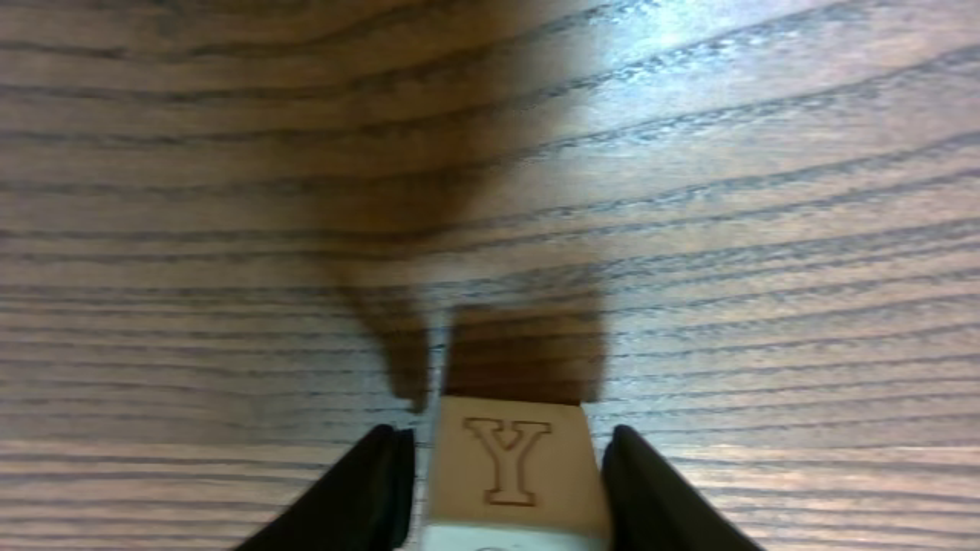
For alignment with the pale yellow cube at [515, 482], what lateral step should the arm take? Reply in plain English. Answer: 5mm right.
Distance of the pale yellow cube at [515, 482] from the lens? Reply in plain English. Answer: That's 82mm.
